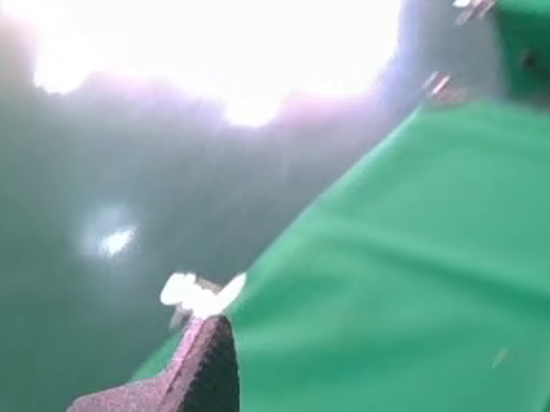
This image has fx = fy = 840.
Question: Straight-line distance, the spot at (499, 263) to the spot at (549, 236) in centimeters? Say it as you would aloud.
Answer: Seven centimetres.

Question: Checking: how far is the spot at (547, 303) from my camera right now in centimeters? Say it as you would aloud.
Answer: Seventy-three centimetres.

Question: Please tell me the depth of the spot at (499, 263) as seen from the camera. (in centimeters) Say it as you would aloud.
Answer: Seventy-nine centimetres.

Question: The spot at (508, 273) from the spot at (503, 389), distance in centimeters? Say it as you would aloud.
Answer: Fifteen centimetres.

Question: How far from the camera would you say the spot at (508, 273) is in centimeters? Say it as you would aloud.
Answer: Seventy-seven centimetres.

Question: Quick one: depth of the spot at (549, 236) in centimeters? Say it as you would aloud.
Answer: Eighty-one centimetres.

